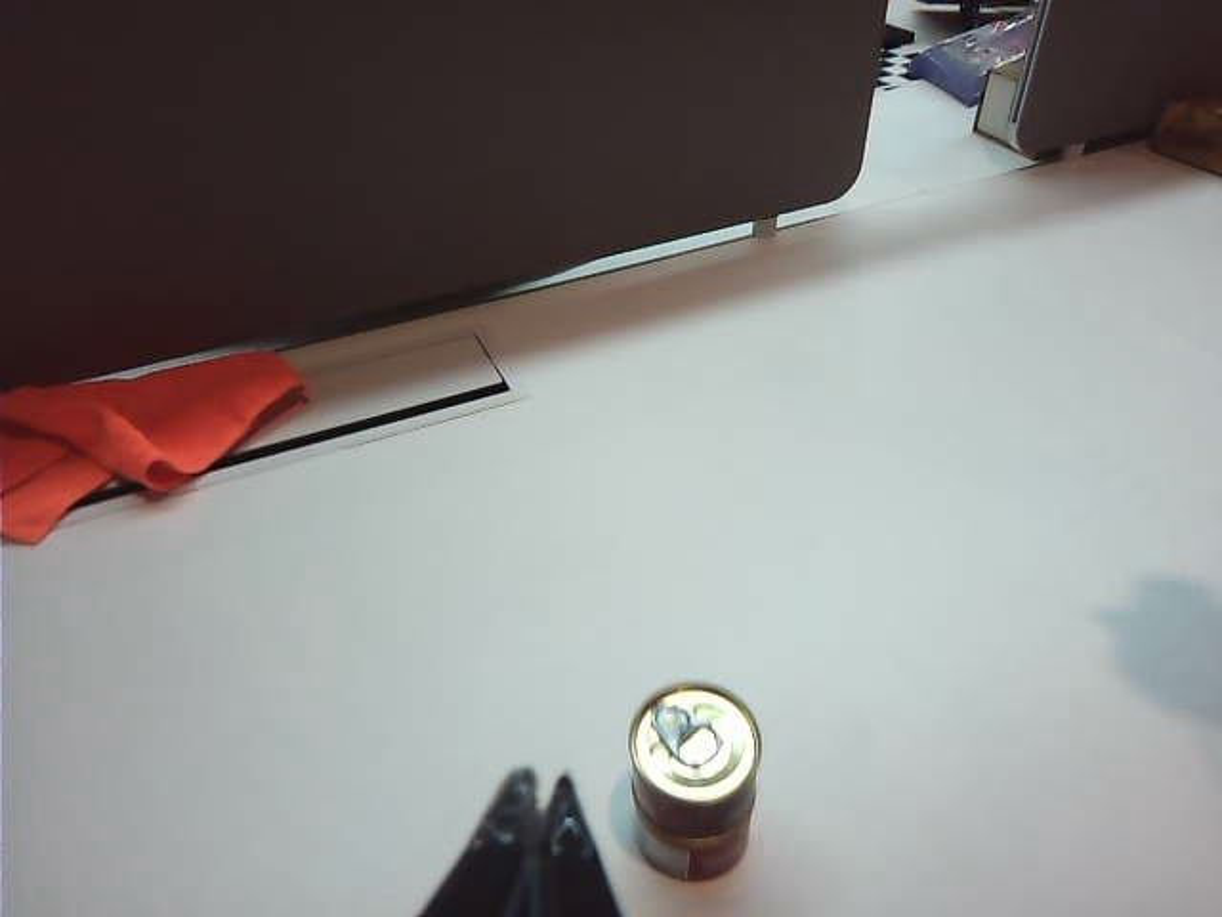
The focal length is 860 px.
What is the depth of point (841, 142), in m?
0.815
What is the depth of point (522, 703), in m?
0.454
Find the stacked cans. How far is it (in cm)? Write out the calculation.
Pixel: (692, 780)
Endpoints: (629, 783), (757, 783)
Size in pixels = 757 − 629 = 128 px
Physical size ≈ 5.2 cm
Depth = focal length × physical size / size in pixels = 860 × 5.2 / 128 = 34.9 cm
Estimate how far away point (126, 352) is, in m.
0.657
